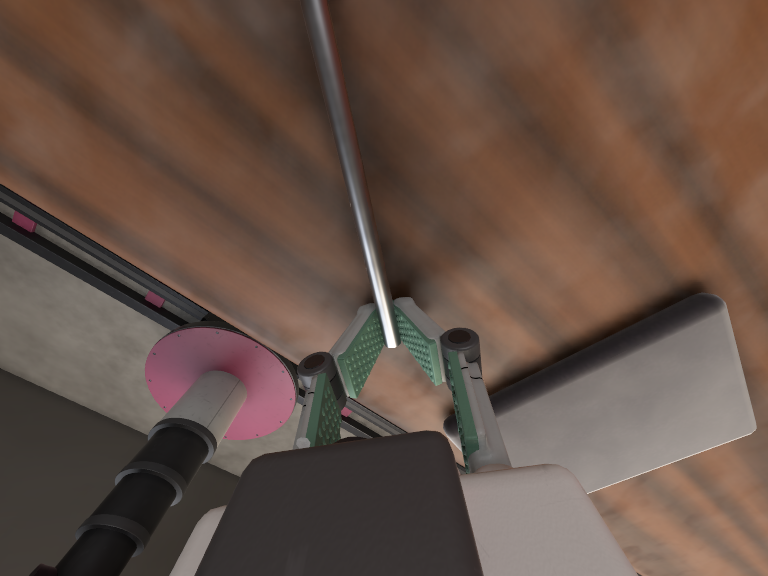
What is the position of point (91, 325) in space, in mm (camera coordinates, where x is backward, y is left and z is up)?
(-1075, 1167, -150)

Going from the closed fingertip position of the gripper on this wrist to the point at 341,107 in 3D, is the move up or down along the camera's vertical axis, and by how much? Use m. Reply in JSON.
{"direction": "up", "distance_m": 0.094}

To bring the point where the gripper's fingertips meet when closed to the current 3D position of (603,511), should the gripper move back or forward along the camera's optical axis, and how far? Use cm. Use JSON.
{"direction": "forward", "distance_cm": 9.1}

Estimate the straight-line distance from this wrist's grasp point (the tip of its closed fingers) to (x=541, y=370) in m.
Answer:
0.108

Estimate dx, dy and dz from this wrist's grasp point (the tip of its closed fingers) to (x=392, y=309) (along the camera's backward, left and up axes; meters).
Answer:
(0.010, -0.002, 0.010)

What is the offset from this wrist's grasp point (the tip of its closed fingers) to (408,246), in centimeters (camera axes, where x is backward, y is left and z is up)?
(0.9, -1.0, 4.5)

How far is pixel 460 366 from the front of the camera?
9.8cm

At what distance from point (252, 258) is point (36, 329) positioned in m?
1.628

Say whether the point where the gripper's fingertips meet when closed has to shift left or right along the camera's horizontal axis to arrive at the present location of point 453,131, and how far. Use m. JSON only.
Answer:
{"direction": "right", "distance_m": 0.029}

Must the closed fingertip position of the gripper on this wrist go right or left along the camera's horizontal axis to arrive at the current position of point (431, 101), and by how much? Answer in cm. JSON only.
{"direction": "right", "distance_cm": 1.8}

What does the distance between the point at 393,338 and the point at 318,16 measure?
0.141 m

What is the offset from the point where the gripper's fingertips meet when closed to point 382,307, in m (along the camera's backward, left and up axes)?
(0.013, 0.004, 0.012)

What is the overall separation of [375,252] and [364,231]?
1.2cm

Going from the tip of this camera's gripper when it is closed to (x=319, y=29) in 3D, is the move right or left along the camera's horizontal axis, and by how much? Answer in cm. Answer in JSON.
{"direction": "left", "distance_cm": 2.7}

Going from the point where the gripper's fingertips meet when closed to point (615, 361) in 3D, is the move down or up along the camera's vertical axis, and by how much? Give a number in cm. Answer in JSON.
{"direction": "down", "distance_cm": 2.2}

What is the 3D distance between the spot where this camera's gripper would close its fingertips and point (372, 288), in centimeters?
2.8

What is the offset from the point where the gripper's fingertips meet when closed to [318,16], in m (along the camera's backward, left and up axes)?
(0.060, 0.027, 0.119)

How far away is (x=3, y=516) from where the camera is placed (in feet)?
3.016

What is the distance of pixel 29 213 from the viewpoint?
0.872 meters

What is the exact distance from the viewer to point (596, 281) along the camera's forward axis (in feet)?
0.512
